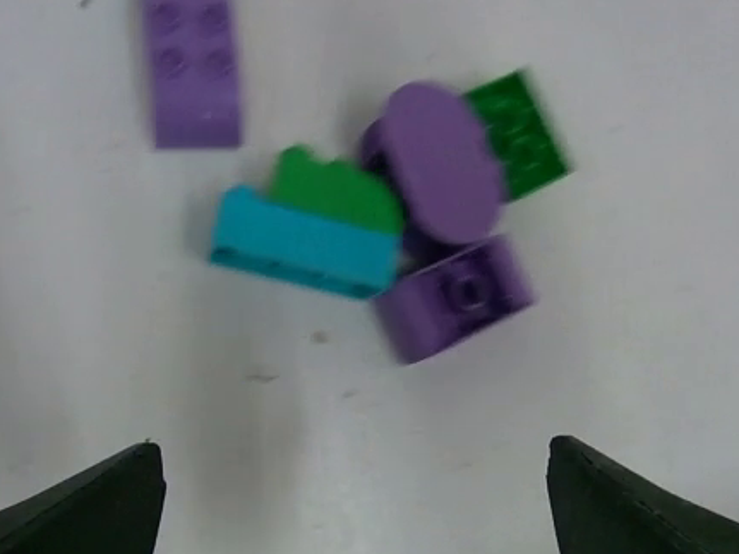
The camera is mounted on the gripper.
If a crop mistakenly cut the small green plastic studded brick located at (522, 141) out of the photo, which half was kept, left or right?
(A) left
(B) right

(A) left

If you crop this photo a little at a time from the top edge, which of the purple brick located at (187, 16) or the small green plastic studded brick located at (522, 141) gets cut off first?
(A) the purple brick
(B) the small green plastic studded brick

(A) the purple brick

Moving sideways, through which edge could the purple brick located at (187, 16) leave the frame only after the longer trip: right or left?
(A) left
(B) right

(B) right

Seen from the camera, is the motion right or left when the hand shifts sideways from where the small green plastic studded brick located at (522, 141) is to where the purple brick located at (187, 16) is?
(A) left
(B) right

(A) left

